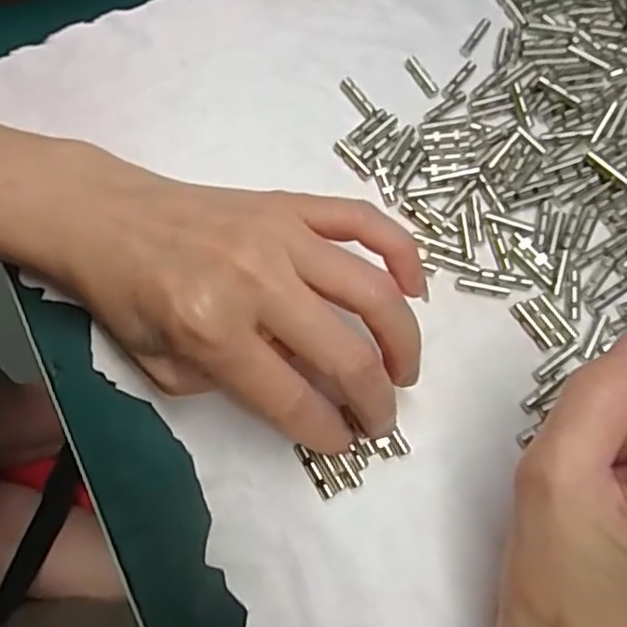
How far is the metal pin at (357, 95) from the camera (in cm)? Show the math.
Edges: (342, 79), (372, 116)
Real size ≈ 2.0 cm
Apparent size = √((372 - 342)² + (116 - 79)²) = 48 px
Focal length ≈ 620 px
Distance from the camera = focal length × real size / apparent size = 620 × 2.0 / 48 = 25.8 cm
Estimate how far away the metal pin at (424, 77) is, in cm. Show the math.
Edges: (407, 57), (436, 96)
Real size ≈ 2.1 cm
Apparent size = √((436 - 407)² + (96 - 57)²) = 49 px
Distance from the camera = focal length × real size / apparent size = 620 × 2.1 / 49 = 26.6 cm
